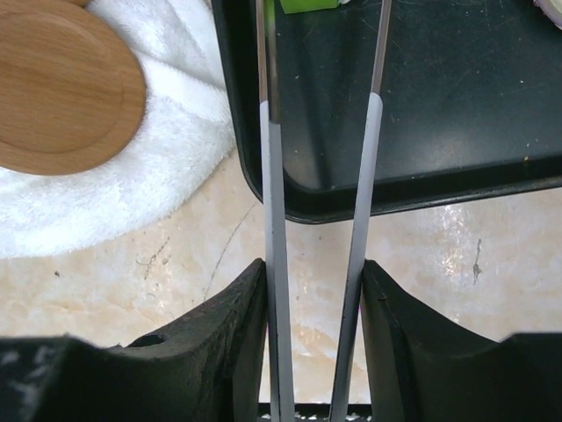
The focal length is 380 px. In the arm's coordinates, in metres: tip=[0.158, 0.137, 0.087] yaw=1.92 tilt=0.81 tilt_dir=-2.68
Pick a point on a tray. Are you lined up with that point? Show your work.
Tray: at (529, 109)
Going straight down, the gripper lands at: (335, 240)
Gap right in the picture: about 0.107 m
Gap up in the picture: about 0.076 m
Picture right, in the arm's axes = (cos(yaw), sin(yaw)) = (cos(1.92), sin(1.92)) = (-0.342, 0.940)
Picture up, in the arm's axes = (-sin(yaw), cos(yaw)) = (-0.940, -0.342)
Move = gap right * picture right + gap up * picture up = 0.107 * (-0.342, 0.940) + 0.076 * (-0.940, -0.342) = (-0.108, 0.075) m
Goal = tip + move = (0.158, 0.137) + (-0.108, 0.075) = (0.050, 0.212) m
Distance to move = sqrt((-0.108)^2 + 0.075^2) = 0.131 m
Lined up (within 0.02 m)? 0.131 >= 0.02, so no
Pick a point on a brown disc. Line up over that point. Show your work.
Brown disc: at (50, 81)
Going straight down, the gripper lands at: (335, 240)
Gap right in the picture: about -0.140 m
Gap up in the picture: about 0.083 m
Picture right, in the arm's axes = (cos(yaw), sin(yaw)) = (cos(1.92), sin(1.92)) = (-0.342, 0.940)
Picture up, in the arm's axes = (-sin(yaw), cos(yaw)) = (-0.940, -0.342)
Move = gap right * picture right + gap up * picture up = -0.140 * (-0.342, 0.940) + 0.083 * (-0.940, -0.342) = (-0.030, -0.160) m
Goal = tip + move = (0.158, 0.137) + (-0.030, -0.160) = (0.128, -0.023) m
Distance to move = sqrt((-0.030)^2 + (-0.160)^2) = 0.163 m
Lined up before the move (within 0.02 m)? 0.163 >= 0.02, so no
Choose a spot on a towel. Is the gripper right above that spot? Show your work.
Towel: at (26, 215)
Going straight down, the gripper lands at: (335, 240)
Gap right in the picture: about -0.165 m
Gap up in the picture: about 0.014 m
Picture right, in the arm's axes = (cos(yaw), sin(yaw)) = (cos(1.92), sin(1.92)) = (-0.342, 0.940)
Picture up, in the arm's axes = (-sin(yaw), cos(yaw)) = (-0.940, -0.342)
Move = gap right * picture right + gap up * picture up = -0.165 * (-0.342, 0.940) + 0.014 * (-0.940, -0.342) = (0.043, -0.160) m
Goal = tip + move = (0.158, 0.137) + (0.043, -0.160) = (0.201, -0.023) m
Distance to move = sqrt(0.043^2 + (-0.160)^2) = 0.166 m
Lined up (within 0.02 m)? 0.166 >= 0.02, so no
